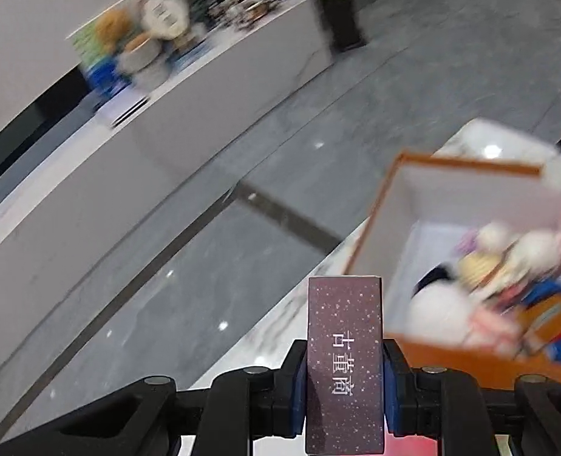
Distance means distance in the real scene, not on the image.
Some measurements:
### Distance, pixel x=94, y=139 to pixel x=417, y=100? Round it.
Around 1.0 metres

### Assess if pixel x=319, y=71 is at a larger distance from the camera than pixel x=51, y=339. True or false?
True

### Next, the distance between pixel x=6, y=400 and pixel x=319, y=71. Round it.
Around 1.6 metres

### How far away does pixel x=417, y=100 sit from the point where this was shot? Round it.
Around 1.4 metres

### What distance separates pixel x=231, y=16 from the camera? Round it.
Around 1.5 metres

